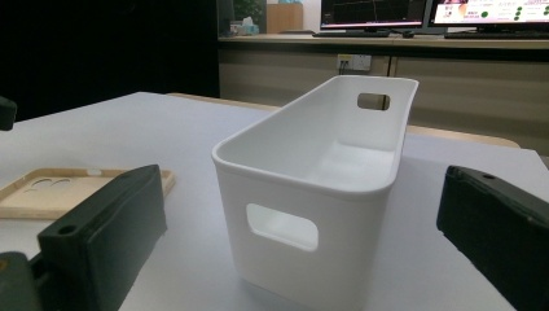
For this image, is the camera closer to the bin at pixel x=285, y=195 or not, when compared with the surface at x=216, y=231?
yes
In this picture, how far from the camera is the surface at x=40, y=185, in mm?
313 mm
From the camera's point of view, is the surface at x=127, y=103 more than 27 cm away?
yes
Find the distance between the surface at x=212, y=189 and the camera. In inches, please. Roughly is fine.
12 in
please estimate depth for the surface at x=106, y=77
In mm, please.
1468 mm
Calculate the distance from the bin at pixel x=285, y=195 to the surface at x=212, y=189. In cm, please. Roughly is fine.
18 cm
